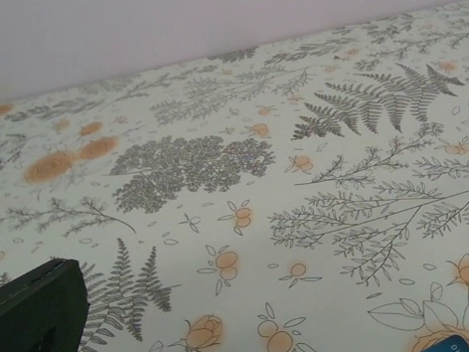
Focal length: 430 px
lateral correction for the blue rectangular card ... Right
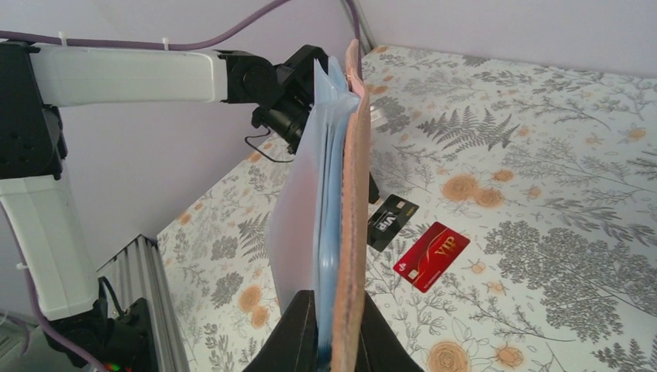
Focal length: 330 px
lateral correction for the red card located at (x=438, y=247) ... Right
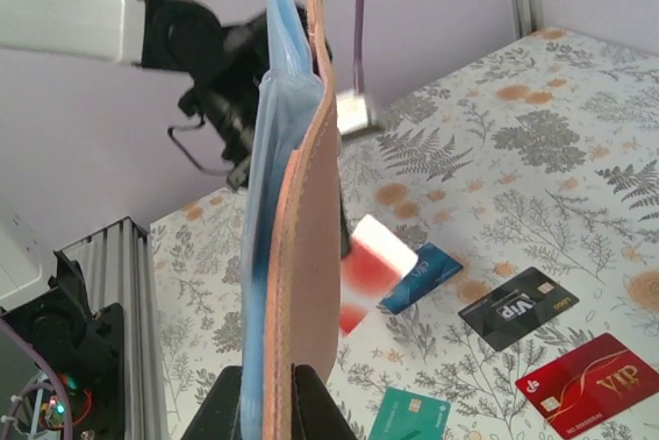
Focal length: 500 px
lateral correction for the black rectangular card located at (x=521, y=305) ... Right
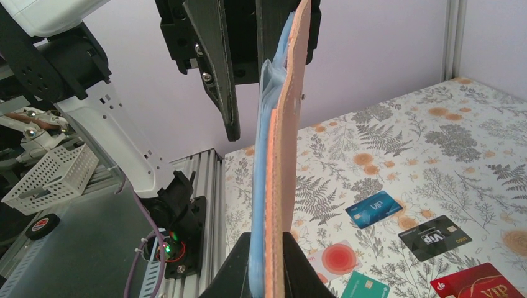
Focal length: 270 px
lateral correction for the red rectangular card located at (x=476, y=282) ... Right
